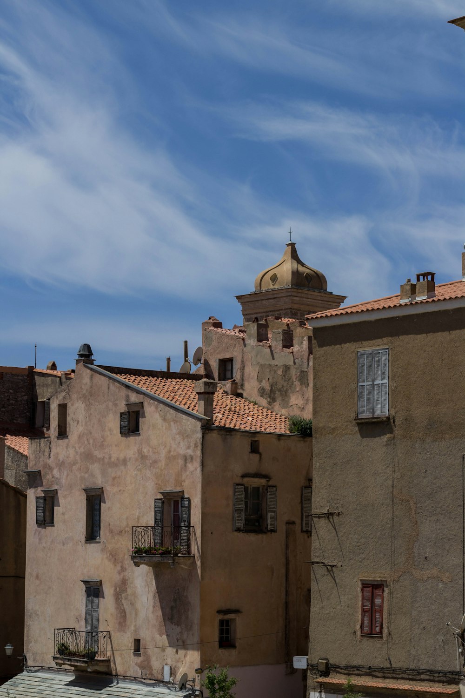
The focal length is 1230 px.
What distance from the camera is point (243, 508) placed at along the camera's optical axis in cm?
3566

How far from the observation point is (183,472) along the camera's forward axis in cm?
3534

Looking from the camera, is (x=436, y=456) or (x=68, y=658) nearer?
(x=436, y=456)

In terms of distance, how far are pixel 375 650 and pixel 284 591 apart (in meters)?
6.75

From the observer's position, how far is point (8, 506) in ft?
148

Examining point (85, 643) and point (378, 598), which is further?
point (85, 643)

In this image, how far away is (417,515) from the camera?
29484mm

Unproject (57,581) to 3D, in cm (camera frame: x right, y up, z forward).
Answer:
(-565, -753, 3969)

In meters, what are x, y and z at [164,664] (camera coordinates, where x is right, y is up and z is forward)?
(-1.94, -8.99, 35.03)

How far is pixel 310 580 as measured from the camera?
37.1 metres

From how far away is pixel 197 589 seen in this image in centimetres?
3431

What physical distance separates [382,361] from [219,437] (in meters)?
6.62

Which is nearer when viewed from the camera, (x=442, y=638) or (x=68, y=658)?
(x=442, y=638)

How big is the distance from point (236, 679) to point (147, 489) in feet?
19.9

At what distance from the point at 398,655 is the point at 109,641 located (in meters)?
11.0

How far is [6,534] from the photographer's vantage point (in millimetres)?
45281

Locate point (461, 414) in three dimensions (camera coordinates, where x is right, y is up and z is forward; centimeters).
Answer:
(537, -155, 2886)

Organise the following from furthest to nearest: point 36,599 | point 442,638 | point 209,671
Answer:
point 36,599, point 209,671, point 442,638

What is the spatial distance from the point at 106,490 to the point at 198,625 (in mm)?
5918

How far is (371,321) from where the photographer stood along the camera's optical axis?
31.1 metres

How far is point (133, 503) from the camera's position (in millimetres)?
37094

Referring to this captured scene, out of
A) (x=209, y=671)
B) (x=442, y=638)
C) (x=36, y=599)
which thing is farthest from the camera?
(x=36, y=599)

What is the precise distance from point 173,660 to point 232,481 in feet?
17.5
